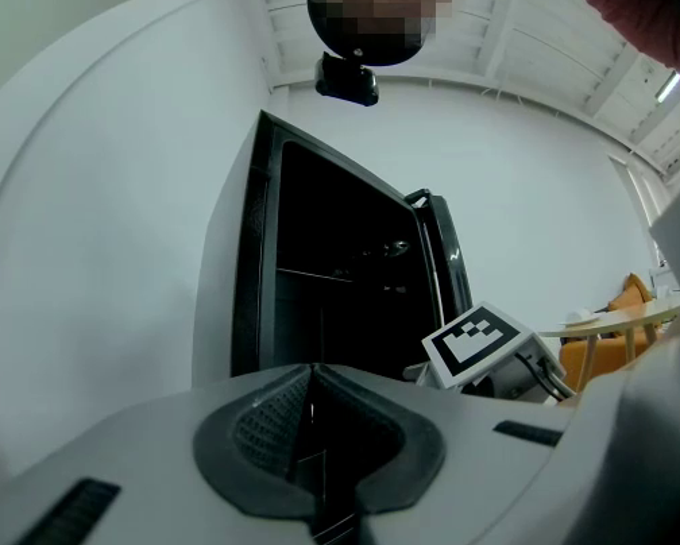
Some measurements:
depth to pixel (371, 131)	1305 millimeters.
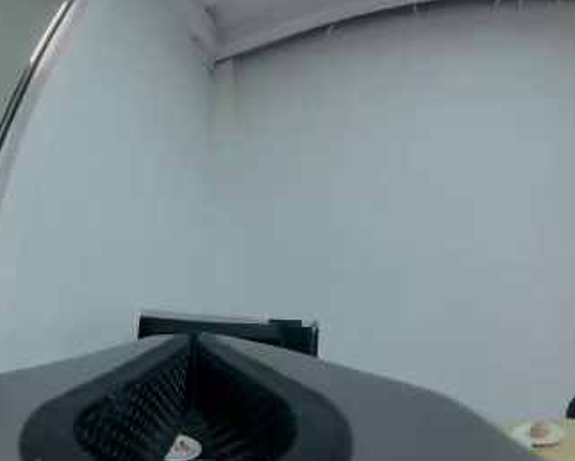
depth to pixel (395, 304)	1321 millimeters.
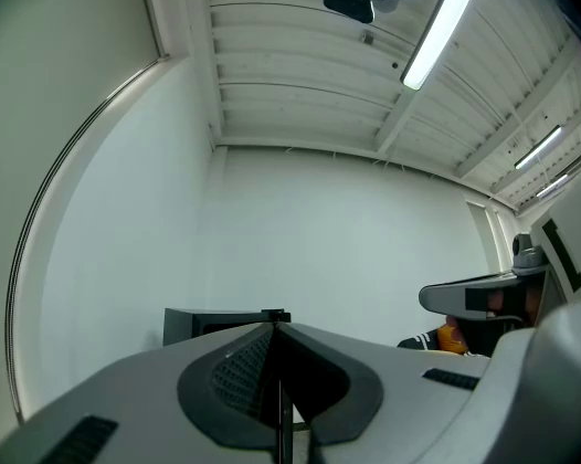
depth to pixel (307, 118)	1860 millimeters.
